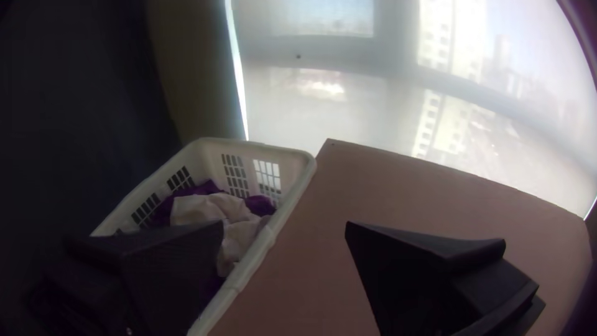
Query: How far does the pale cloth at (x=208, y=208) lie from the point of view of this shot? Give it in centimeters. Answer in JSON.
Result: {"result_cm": 40.2}
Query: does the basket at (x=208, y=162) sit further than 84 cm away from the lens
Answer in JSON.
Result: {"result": false}
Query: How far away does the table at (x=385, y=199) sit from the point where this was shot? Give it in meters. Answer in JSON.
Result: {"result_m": 0.374}
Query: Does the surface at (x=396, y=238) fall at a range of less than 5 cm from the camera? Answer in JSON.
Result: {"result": false}
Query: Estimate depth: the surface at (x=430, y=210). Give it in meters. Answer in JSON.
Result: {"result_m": 0.336}
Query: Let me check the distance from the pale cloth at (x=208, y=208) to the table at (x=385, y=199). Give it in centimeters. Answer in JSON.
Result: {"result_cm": 34.3}
